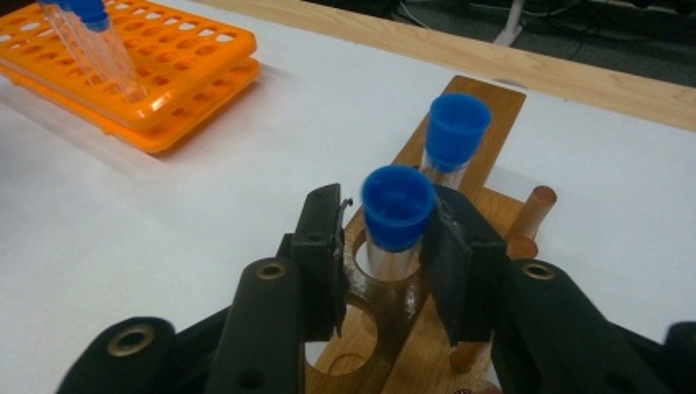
**Question:** Does hugging the right side of the frame give less or more clearance from the orange rack at (189, 51) than hugging the left side?
**Answer:** more

**Question:** If this photo were rotated 360 degrees, which side would the orange rack at (189, 51) be on, left or right?
**Answer:** left

